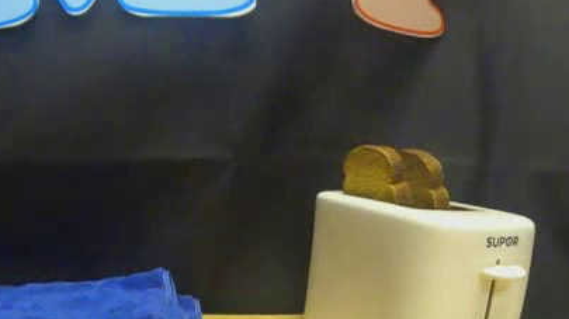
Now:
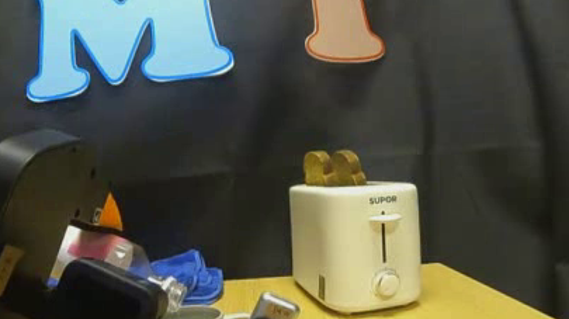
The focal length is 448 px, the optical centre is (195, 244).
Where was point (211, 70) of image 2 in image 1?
[220, 10]
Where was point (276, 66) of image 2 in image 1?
[308, 21]
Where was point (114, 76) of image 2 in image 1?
[75, 4]
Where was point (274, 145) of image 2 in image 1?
[291, 129]
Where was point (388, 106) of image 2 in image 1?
[441, 99]
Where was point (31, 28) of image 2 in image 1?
out of view
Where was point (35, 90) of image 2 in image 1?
out of view
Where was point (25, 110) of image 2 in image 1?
out of view
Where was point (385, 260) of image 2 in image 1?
out of view
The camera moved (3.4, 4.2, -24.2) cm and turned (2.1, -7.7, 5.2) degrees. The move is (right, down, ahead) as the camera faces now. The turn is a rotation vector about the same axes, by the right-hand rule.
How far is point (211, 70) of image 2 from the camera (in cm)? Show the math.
In image 1: (220, 10)
Lens distortion: too large to triangulate
Depth ~ 68.9 cm
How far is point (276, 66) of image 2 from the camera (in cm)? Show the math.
In image 1: (308, 21)
Lens distortion: too large to triangulate
Depth ~ 68.7 cm
